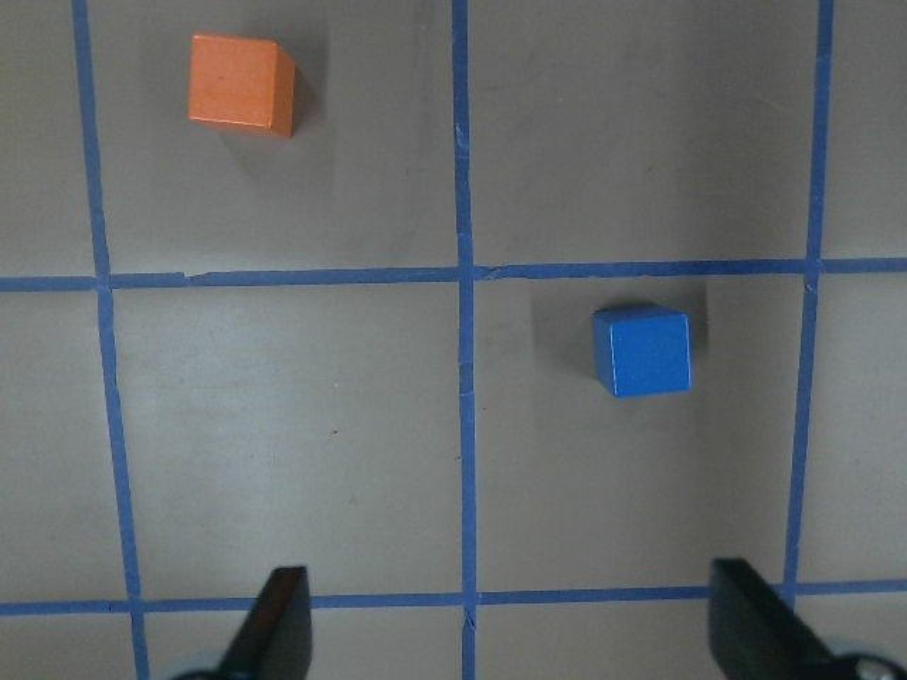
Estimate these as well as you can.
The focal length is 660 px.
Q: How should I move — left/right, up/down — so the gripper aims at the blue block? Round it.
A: 10 centimetres right; 3 centimetres up
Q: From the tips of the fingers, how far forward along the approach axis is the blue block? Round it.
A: about 25 centimetres
